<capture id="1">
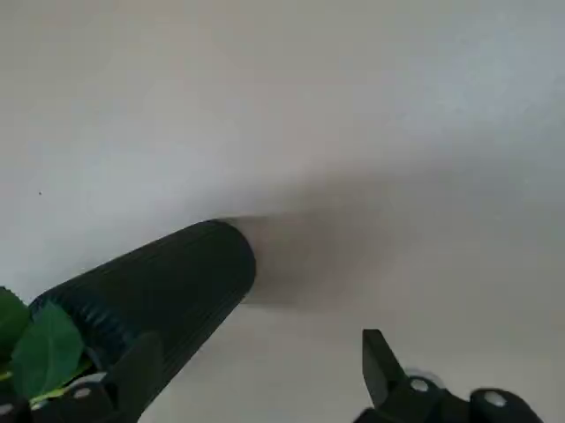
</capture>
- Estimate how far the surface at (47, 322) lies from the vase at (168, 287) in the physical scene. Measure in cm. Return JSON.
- {"value_cm": 7.1}
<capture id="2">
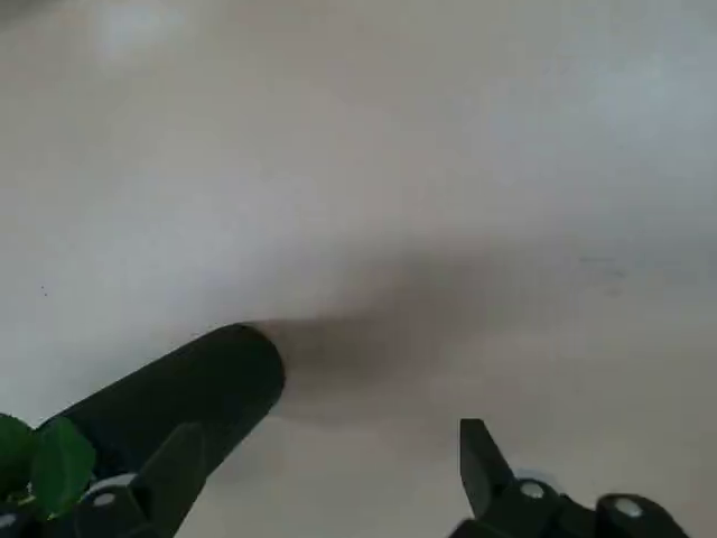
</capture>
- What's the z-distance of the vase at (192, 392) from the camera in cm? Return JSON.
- {"value_cm": 30.5}
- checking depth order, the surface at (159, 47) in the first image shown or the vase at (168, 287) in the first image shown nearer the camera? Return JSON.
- {"value": "vase at (168, 287) in the first image shown"}
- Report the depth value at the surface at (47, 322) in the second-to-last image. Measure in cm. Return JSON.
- {"value_cm": 18.9}
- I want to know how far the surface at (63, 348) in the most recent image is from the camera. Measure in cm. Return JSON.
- {"value_cm": 48.3}
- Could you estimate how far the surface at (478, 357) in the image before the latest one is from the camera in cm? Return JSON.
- {"value_cm": 32.0}
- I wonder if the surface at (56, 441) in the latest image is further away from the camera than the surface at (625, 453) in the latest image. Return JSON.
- {"value": false}
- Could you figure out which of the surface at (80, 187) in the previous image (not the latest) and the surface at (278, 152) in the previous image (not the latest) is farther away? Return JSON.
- {"value": "surface at (80, 187) in the previous image (not the latest)"}
